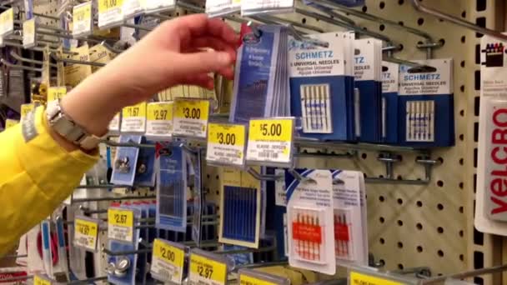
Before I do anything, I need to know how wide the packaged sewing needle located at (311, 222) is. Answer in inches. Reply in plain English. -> Around 1.8 in across.
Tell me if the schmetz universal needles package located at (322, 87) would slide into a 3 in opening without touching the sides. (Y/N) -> Y
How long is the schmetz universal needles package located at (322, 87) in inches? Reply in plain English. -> I'd say 4.1 in.
